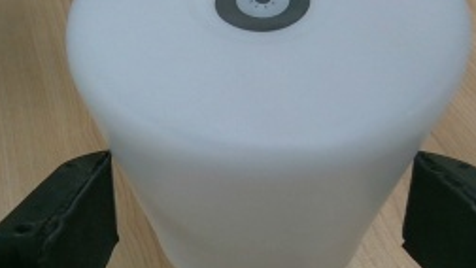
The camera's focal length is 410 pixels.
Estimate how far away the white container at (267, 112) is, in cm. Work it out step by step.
True size ≈ 5.9 cm
Edges: (95, 117), (437, 117)
Size in the image = 437 − 95 = 342 px
Depth = focal length × true size ÷ size in the image = 410 × 5.9 ÷ 342 = 7.1 cm
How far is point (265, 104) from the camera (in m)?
0.066
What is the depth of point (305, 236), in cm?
10.4
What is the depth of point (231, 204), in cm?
9.0
